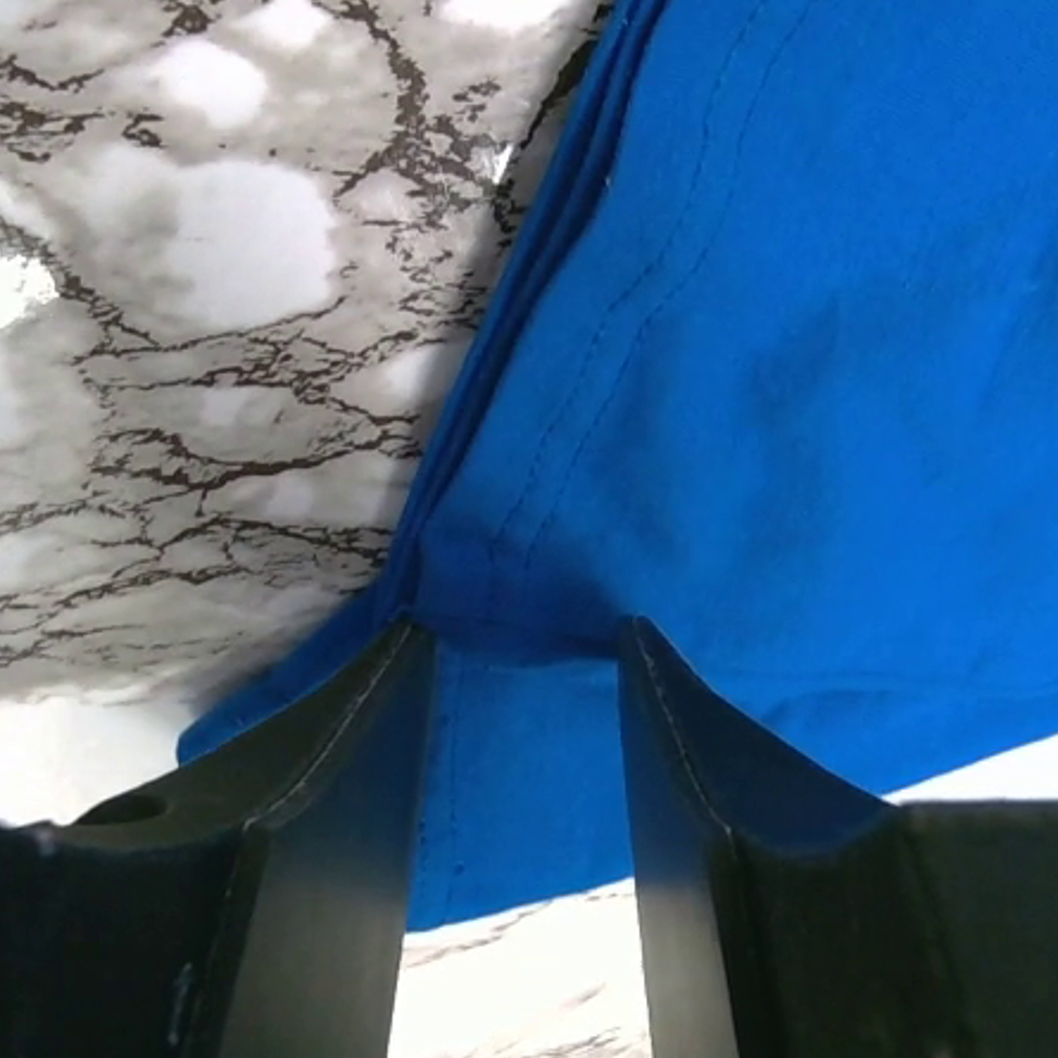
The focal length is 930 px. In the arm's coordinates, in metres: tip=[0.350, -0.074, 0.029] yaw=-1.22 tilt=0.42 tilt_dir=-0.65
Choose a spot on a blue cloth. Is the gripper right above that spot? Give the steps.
Blue cloth: pixel (895, 367)
Going straight down, the gripper lands at: (523, 629)
Offset right in the image ≈ 0.060 m
Offset up in the image ≈ 0.037 m
Image right, in the arm's axes = (cos(yaw), sin(yaw)) = (cos(-1.22), sin(-1.22)) = (0.344, -0.939)
Image up, in the arm's axes = (-sin(yaw), cos(yaw)) = (0.939, 0.344)
Move = offset right × image right + offset up × image up = 0.060 × (0.344, -0.939) + 0.037 × (0.939, 0.344) = (0.055, -0.044) m
New position = tip + move = (0.350, -0.074) + (0.055, -0.044) = (0.405, -0.118) m
Distance to move = √(0.055² + (-0.044)²) = 0.070 m
Lined up (within 0.02 m)? 0.070 ≥ 0.02, so no
